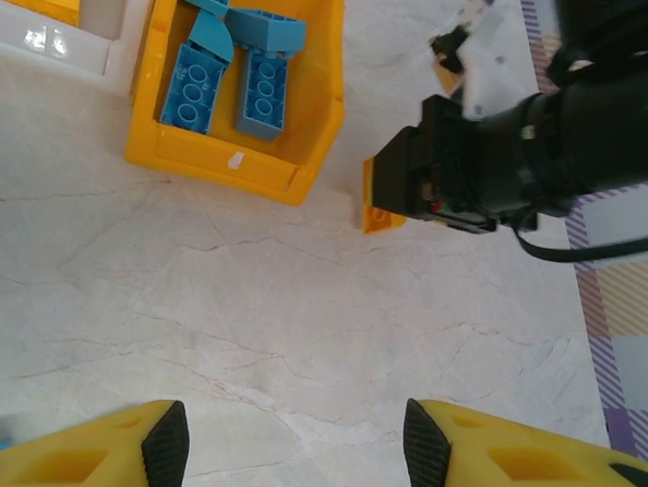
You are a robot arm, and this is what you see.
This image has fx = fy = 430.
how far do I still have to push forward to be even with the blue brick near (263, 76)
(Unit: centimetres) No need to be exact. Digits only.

27

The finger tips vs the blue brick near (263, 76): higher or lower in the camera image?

lower

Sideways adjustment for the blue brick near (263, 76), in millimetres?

left 21

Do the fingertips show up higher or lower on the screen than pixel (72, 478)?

higher

